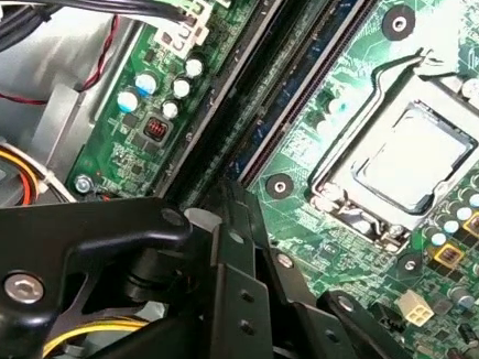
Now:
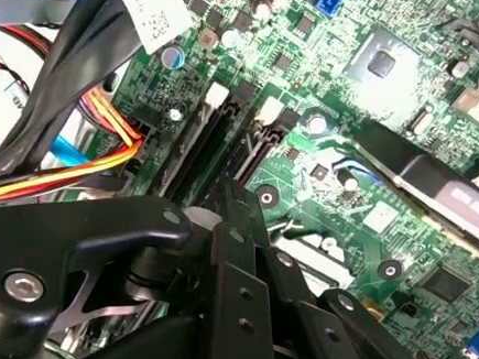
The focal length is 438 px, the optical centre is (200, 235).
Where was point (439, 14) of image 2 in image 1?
out of view
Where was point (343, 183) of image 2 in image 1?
out of view
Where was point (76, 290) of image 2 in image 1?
on the gripper
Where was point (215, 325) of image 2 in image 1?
on the gripper
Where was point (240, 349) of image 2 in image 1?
on the gripper
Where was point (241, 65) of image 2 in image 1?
out of view
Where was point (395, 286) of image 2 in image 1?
out of view
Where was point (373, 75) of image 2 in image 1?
out of view
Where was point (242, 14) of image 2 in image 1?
out of view
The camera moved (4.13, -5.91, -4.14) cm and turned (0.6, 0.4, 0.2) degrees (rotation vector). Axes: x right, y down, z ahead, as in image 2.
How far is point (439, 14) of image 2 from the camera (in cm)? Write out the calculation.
Match in image 1: out of view, so can't triangulate
Depth by eye ≈ 16.5 cm
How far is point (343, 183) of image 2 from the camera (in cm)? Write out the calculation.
Match in image 1: out of view, so can't triangulate
Depth by eye ≈ 19.2 cm
